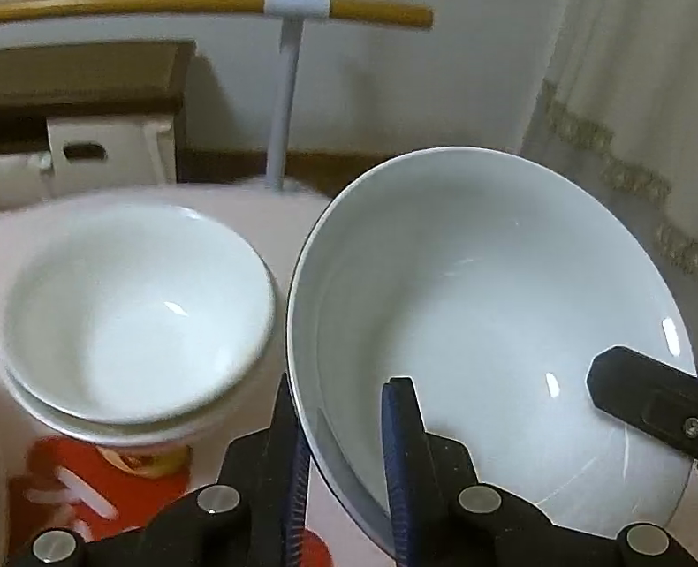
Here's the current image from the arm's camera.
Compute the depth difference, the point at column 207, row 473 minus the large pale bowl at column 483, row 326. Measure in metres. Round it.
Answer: Approx. 0.07 m.
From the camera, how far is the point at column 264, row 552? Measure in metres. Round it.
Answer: Approx. 0.07 m.
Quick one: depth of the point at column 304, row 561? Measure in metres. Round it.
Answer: Approx. 0.22 m.
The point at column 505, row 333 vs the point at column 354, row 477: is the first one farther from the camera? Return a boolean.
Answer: True
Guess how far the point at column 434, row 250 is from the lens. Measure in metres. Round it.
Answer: Approx. 0.16 m.
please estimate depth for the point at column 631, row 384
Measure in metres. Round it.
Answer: Approx. 0.14 m.
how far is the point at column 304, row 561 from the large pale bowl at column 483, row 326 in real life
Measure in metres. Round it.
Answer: Approx. 0.13 m.
